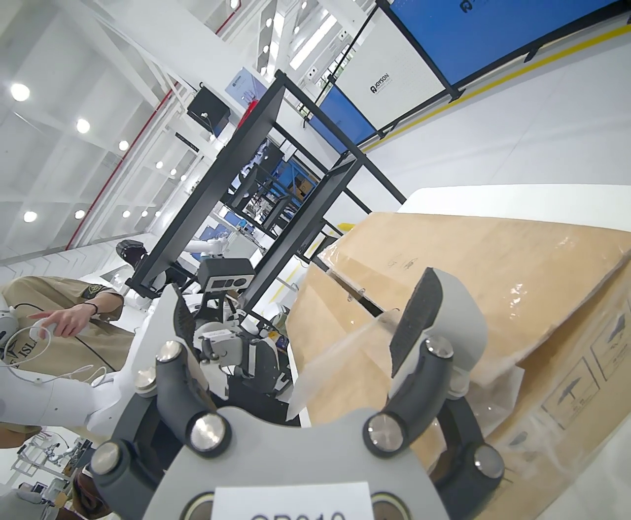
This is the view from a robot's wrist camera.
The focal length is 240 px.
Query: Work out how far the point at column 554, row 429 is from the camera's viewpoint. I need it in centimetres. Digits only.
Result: 11.7
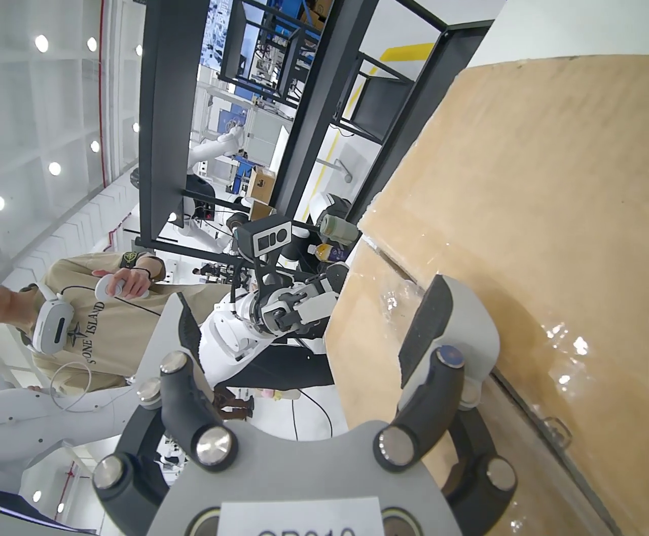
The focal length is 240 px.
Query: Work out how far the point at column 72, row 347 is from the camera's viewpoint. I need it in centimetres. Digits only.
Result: 66.0
